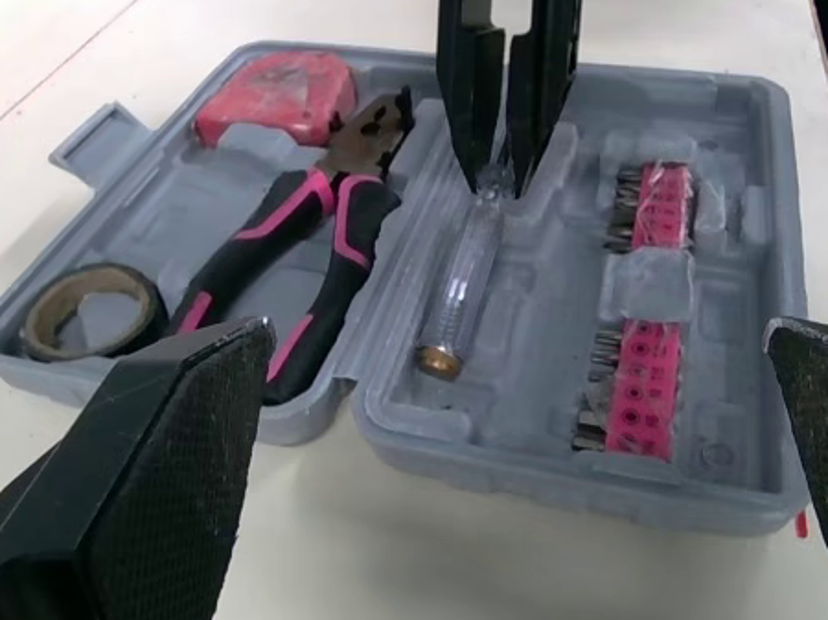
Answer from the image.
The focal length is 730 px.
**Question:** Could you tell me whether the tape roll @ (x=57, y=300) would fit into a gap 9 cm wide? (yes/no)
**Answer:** yes

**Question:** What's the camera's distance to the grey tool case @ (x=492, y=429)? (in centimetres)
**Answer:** 19.9 cm

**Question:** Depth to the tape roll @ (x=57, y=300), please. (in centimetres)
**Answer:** 23.9 cm

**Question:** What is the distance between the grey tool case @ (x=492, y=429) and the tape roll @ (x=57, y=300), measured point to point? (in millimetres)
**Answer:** 151 mm

